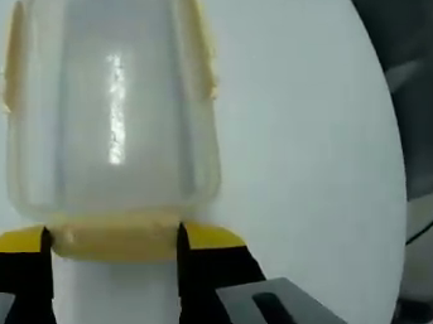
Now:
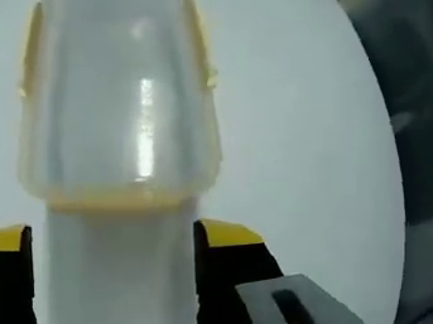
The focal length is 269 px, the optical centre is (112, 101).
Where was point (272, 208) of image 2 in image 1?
[231, 12]
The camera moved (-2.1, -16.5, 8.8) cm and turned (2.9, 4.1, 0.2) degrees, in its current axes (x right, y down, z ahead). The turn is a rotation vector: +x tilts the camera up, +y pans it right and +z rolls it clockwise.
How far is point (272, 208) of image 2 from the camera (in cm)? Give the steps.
In image 1: (231, 12)
Lens distortion: too large to triangulate
Depth ≈ 17.3 cm
